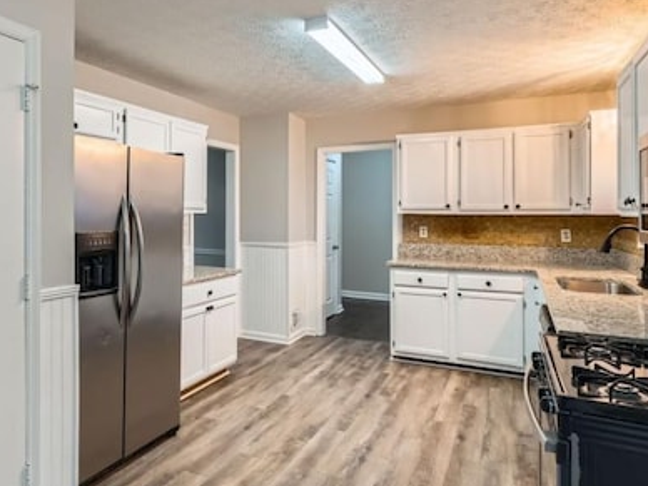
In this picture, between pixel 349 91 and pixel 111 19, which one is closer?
pixel 111 19

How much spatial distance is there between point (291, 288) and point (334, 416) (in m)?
1.99

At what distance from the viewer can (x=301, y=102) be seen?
4.62 meters

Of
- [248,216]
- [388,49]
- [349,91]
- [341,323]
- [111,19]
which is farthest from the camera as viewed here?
[341,323]

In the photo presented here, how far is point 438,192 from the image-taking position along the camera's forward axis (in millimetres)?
4758

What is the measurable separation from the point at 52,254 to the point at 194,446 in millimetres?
1515

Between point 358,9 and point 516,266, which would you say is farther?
point 516,266

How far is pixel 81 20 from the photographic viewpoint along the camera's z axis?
97.7 inches

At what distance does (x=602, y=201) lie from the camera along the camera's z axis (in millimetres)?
4195

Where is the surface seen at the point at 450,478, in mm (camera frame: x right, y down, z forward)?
(616, 1193, 2722)

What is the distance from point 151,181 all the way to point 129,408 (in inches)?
49.3

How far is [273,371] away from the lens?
427 centimetres

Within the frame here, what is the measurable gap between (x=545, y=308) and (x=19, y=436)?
9.09ft

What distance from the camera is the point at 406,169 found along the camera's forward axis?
4.83 m

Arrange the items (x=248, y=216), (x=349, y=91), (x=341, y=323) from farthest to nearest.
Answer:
(x=341, y=323), (x=248, y=216), (x=349, y=91)

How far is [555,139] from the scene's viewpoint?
440 centimetres

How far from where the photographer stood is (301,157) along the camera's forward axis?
214 inches

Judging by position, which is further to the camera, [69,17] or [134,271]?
[134,271]

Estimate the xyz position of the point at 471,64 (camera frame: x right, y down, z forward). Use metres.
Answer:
(1.01, -1.27, 3.57)

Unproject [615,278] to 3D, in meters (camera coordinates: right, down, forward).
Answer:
(2.03, 0.23, 3.87)

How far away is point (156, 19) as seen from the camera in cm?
253

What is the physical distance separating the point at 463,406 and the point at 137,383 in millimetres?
2292

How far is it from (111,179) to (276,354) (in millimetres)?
2848
